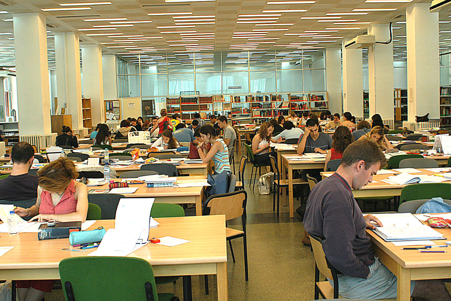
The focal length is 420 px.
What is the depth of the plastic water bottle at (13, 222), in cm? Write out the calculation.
Opposite edges: (11, 210), (13, 234)
Actual size ≈ 16.2 cm
Size in the image = √((13 - 11)² + (234 - 210)²) = 24 px
Depth = focal length × actual size / size in the image = 420 × 16.2 / 24 = 283.5 cm
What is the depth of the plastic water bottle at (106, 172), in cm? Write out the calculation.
Opposite edges: (106, 162), (106, 182)
Actual size ≈ 23.2 cm
Size in the image = 182 - 162 = 20 px
Depth = focal length × actual size / size in the image = 420 × 23.2 / 20 = 487.2 cm
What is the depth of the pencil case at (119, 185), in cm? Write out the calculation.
Opposite edges: (108, 186), (128, 183)
Actual size ≈ 20.0 cm
Size in the image = √((128 - 108)² + (186 - 183)²) = 20 px
Depth = focal length × actual size / size in the image = 420 × 20.0 / 20 = 420.0 cm
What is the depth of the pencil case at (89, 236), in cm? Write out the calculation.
Opposite edges: (68, 239), (105, 232)
Actual size ≈ 22.7 cm
Size in the image = √((105 - 68)² + (239 - 232)²) = 38 px
Depth = focal length × actual size / size in the image = 420 × 22.7 / 38 = 250.9 cm
